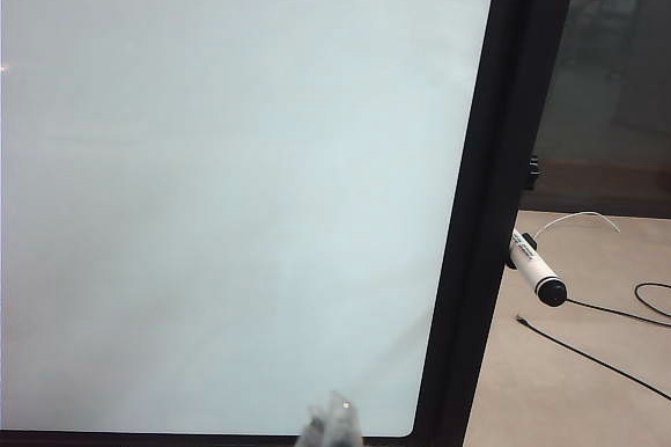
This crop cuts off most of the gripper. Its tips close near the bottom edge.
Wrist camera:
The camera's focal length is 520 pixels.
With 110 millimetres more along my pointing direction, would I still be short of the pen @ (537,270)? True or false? true
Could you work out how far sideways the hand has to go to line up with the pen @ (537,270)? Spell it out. right: ninety-four millimetres
